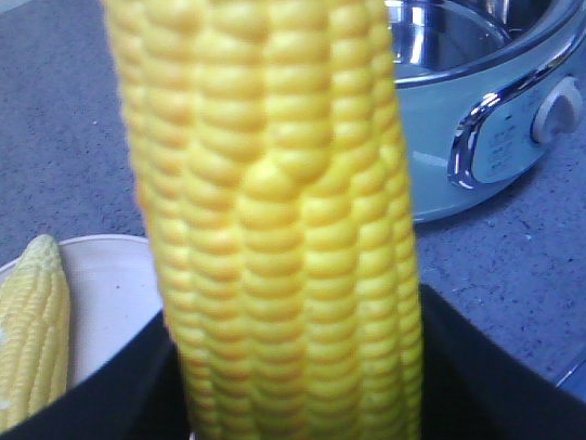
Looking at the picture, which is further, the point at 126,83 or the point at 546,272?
the point at 546,272

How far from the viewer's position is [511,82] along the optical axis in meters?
0.255

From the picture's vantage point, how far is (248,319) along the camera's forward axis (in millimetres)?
81

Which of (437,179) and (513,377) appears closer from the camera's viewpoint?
(513,377)

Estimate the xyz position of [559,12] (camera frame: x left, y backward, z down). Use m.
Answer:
(-0.136, -0.266, -0.106)

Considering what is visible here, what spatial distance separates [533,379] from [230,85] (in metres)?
0.059

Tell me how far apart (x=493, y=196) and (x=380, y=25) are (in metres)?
0.312

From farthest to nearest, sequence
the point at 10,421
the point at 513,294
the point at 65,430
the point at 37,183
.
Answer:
the point at 37,183 > the point at 513,294 > the point at 10,421 > the point at 65,430

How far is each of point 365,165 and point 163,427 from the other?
0.145 feet

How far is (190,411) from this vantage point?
0.074 meters

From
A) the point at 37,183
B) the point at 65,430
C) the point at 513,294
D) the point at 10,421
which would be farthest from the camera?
the point at 37,183

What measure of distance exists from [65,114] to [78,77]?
5.1 centimetres

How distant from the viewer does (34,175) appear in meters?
0.435

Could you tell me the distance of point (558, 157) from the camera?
372 millimetres

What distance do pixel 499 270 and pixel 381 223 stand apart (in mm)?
275

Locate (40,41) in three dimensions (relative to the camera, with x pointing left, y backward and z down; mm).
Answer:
(261, -550, -185)

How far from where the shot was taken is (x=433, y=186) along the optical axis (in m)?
0.299

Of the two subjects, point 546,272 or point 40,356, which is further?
point 546,272

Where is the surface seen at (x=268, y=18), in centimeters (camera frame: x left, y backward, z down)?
(0.3, -6.7, -2.6)

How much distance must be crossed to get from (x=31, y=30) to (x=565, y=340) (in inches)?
22.42

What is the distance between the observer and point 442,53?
41.3cm

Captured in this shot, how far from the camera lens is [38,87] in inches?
19.83

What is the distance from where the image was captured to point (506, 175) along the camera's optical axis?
0.979ft
